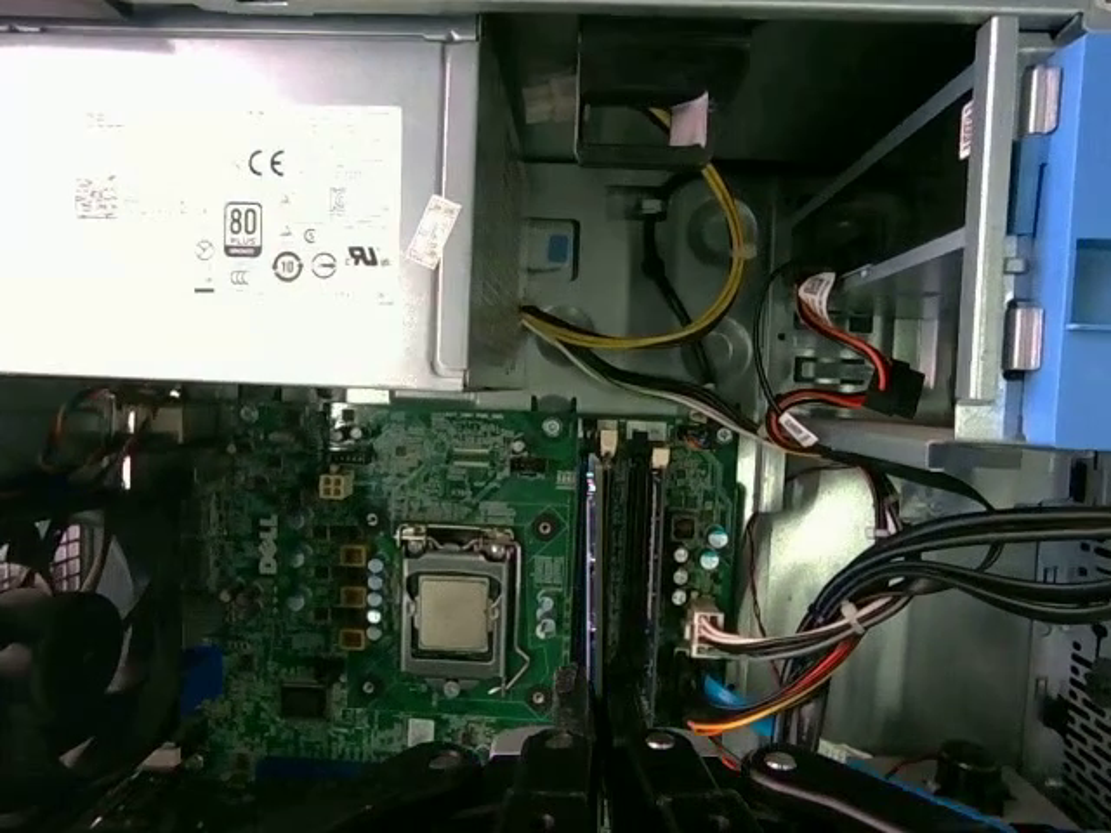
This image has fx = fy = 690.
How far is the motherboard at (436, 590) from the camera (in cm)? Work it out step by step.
True size ≈ 22.8 cm
Edge pixels: (210, 590), (733, 590)
Size in pixels = 733 - 210 = 523 px
Distance from the camera = focal length × true size / size in pixels = 690 × 22.8 / 523 = 30.1 cm
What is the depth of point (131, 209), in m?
0.15
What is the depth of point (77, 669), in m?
0.20
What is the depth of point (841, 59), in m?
0.16
